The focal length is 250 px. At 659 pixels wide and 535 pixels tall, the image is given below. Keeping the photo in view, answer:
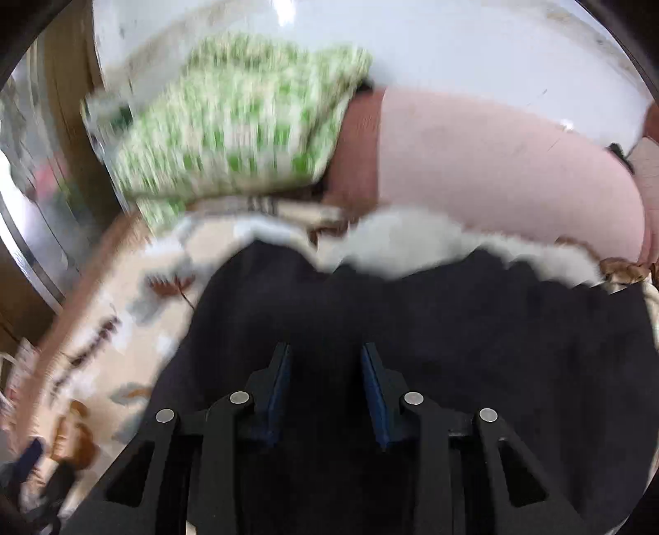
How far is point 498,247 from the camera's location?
21.0 centimetres

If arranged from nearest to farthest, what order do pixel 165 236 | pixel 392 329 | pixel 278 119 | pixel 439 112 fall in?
pixel 392 329 → pixel 278 119 → pixel 439 112 → pixel 165 236

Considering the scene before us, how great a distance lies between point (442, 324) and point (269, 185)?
291mm

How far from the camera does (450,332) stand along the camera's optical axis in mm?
132

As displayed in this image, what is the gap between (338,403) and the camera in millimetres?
107

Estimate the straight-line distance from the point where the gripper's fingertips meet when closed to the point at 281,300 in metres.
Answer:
0.04

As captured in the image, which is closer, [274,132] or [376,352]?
[376,352]

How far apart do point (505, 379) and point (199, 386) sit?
16.8 centimetres

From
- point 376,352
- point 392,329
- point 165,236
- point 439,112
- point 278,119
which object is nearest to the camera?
point 376,352

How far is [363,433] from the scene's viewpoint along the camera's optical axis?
3.84 inches

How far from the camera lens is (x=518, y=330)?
12.6 centimetres

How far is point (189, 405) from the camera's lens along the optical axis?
0.351ft

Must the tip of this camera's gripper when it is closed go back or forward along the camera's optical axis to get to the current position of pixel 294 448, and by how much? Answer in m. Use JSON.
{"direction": "back", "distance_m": 0.036}

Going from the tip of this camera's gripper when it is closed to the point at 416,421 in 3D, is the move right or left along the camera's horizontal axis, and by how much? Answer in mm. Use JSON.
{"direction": "right", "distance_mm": 26}

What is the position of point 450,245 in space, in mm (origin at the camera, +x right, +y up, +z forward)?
(115, 36, 212)

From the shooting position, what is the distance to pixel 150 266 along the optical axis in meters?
0.36

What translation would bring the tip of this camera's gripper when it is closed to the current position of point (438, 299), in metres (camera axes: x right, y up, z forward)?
(0.069, 0.027, 0.018)

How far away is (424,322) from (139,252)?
0.50 metres

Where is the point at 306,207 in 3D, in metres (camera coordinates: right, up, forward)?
(-0.028, 0.115, 0.369)

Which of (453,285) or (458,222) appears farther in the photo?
(458,222)

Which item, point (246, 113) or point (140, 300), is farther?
point (140, 300)

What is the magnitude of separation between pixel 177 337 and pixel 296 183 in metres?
0.25

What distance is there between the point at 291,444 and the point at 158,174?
0.45 metres

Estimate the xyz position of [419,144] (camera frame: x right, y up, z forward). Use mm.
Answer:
(136, 203, 309)

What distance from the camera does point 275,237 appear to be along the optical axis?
0.37m

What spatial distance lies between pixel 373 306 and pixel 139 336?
1.033 feet

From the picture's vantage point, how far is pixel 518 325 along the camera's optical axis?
0.13m
